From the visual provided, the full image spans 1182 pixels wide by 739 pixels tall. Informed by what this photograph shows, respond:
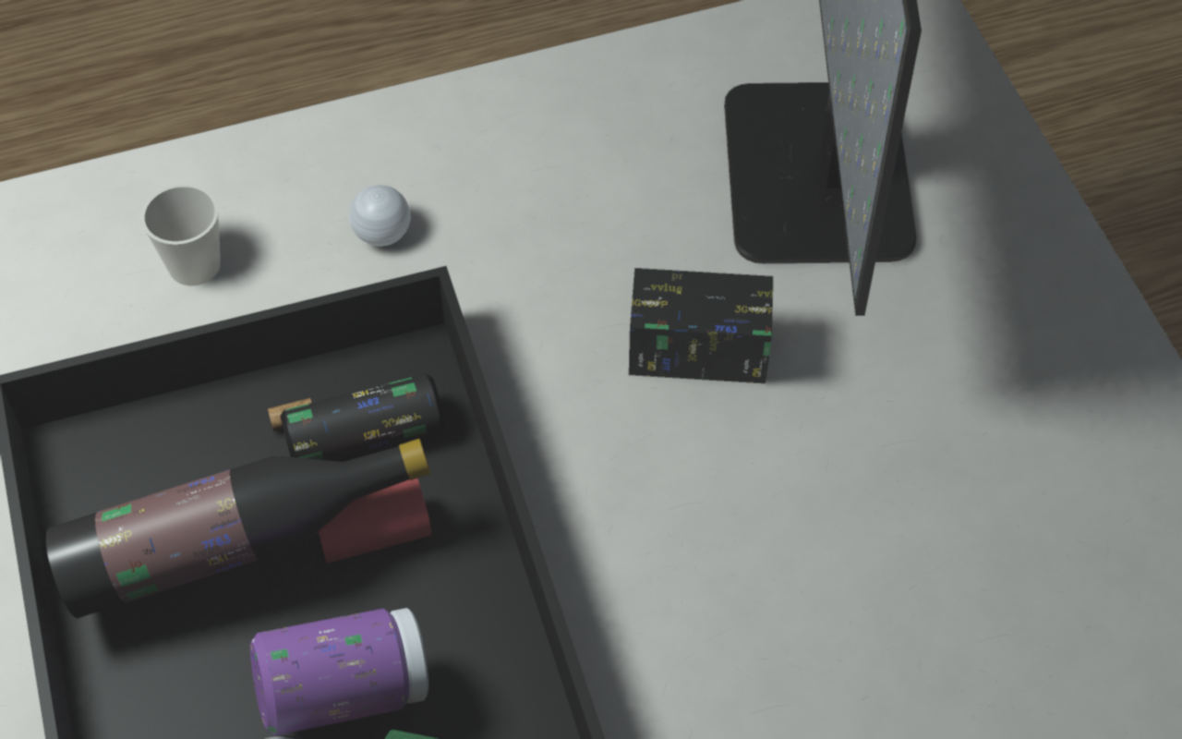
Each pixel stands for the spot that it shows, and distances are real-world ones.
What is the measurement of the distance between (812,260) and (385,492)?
0.47 meters

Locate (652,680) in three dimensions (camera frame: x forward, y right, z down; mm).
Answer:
(1533, 49, 250)

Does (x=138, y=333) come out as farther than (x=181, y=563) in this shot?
Yes

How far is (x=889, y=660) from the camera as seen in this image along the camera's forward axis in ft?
5.06

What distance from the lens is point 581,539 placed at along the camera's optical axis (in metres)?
1.61

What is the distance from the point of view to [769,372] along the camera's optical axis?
170.1 cm

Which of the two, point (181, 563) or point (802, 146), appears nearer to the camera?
point (181, 563)

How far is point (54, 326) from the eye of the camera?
173.1 cm

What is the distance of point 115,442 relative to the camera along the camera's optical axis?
1.66 metres

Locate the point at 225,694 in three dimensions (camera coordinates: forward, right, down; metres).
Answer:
(1.524, -0.292, 0.260)

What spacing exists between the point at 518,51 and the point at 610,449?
4.052ft

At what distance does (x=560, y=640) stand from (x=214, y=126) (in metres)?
1.43

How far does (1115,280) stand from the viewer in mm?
1758

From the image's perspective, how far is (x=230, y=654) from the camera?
154.4 centimetres

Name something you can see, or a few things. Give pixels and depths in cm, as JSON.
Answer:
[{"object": "can", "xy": [364, 420], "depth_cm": 161.2}, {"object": "bottle", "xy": [212, 525], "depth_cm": 149.0}]

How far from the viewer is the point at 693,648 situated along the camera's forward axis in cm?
154.9

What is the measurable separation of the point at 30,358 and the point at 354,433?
325 mm

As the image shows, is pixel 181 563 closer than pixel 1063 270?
Yes
